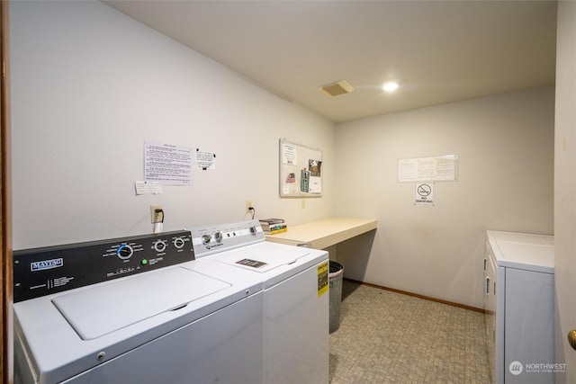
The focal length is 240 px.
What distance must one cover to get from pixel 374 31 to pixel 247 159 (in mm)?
1275

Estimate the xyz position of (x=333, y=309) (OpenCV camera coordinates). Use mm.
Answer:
(412, 1069, 2205)

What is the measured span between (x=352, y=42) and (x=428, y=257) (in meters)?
2.47

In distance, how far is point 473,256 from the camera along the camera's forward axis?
2.60 metres

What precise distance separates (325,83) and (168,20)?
131 centimetres

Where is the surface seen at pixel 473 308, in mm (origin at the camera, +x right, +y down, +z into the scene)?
(1979, 1246, 2590)

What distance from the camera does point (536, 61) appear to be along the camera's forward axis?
1822 millimetres

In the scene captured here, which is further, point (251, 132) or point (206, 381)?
point (251, 132)

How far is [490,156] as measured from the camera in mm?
2514

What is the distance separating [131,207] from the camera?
1384mm

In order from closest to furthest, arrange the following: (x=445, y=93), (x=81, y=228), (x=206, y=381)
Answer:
(x=206, y=381) < (x=81, y=228) < (x=445, y=93)

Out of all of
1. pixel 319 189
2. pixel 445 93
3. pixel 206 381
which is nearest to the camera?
pixel 206 381

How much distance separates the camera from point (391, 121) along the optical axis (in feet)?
10.1

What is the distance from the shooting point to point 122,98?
136 centimetres

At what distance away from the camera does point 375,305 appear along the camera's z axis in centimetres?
271

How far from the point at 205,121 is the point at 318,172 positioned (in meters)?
1.67

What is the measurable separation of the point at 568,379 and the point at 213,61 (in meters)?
2.46

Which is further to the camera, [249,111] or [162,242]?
[249,111]

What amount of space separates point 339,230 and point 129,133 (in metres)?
1.82

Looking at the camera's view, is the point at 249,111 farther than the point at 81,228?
Yes

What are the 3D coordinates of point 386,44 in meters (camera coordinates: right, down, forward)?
(0.66, -0.99, 1.63)

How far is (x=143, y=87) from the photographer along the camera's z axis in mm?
1441

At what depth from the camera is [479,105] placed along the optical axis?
2.55m
